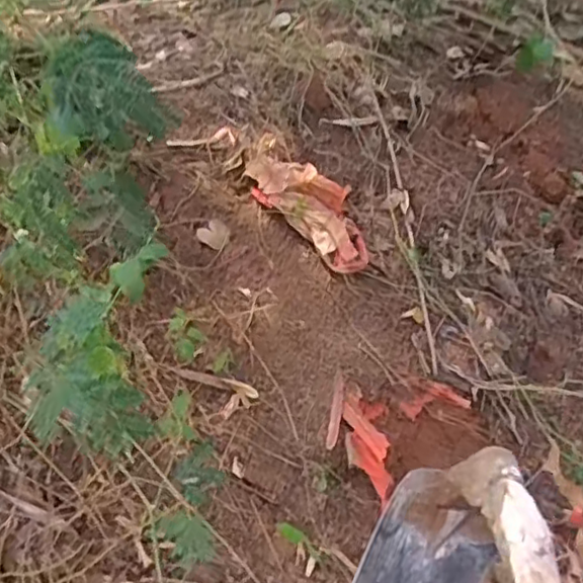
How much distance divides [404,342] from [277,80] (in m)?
0.890

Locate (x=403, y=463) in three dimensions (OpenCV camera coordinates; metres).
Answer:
(0.224, 0.344, 1.326)

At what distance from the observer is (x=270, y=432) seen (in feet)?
4.178

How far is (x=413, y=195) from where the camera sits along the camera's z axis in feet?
5.558

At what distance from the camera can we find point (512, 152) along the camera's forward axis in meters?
1.931

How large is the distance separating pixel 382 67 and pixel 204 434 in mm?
1380

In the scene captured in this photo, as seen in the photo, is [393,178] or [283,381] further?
[393,178]

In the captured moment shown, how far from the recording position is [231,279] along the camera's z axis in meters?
1.446

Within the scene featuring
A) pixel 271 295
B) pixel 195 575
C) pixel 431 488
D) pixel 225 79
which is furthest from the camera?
pixel 225 79

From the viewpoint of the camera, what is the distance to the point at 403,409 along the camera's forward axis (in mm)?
1378

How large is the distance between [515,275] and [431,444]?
1.670 feet

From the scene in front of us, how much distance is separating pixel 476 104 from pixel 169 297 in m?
1.169

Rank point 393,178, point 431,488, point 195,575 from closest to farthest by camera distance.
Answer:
point 431,488 < point 195,575 < point 393,178

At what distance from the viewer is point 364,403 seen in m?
1.355

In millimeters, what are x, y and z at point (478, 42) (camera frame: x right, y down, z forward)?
(673, -899, 2395)

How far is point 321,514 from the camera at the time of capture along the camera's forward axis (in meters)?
1.232

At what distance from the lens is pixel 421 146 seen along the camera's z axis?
184.6 centimetres

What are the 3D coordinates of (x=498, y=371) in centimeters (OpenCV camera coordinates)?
(45.0, 17.5, 144.3)

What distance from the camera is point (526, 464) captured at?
1.422 metres

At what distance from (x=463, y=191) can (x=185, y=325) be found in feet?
2.832

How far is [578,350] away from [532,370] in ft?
0.457

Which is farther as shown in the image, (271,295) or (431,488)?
(271,295)

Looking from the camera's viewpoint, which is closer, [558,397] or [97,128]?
[97,128]
